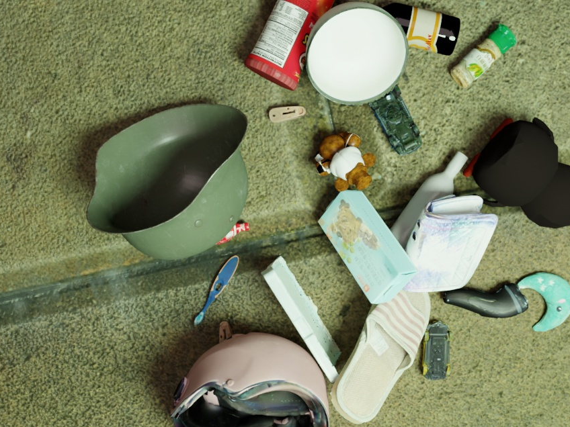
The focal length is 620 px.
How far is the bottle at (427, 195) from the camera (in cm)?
100.4
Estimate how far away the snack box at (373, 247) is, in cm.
95.5
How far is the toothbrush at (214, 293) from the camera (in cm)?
101.8
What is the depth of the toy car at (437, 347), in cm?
105.1
